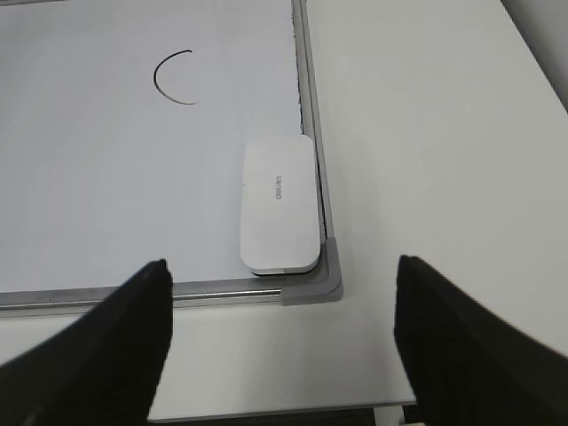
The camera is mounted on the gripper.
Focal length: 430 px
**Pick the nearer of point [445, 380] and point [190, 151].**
It looks like point [445, 380] is nearer.

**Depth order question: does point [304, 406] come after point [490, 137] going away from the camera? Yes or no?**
No

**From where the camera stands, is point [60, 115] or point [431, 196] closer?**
Pretty sure it's point [431, 196].

